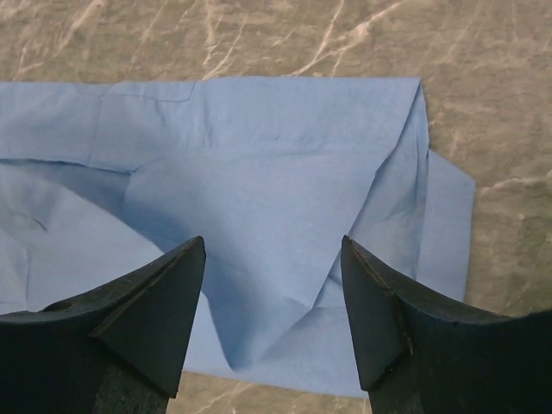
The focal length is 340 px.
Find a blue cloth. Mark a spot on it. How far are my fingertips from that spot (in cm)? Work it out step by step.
Where the fingertips would meet: pixel (270, 247), depth: about 14.9 cm
Blue cloth: pixel (269, 167), depth: about 29.4 cm
Forward = object depth - fingertip depth = 29.4 - 14.9 = 14.5 cm
Right of the fingertips: about -0.6 cm
Down from the fingertips: about -5.1 cm
Straight-line distance = sqrt(forward^2 + right^2 + down^2) = sqrt(14.5^2 + (-0.6)^2 + (-5.1)^2) = 15.4 cm
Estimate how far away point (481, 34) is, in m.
0.289
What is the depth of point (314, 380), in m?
0.292
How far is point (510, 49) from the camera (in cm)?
28.5
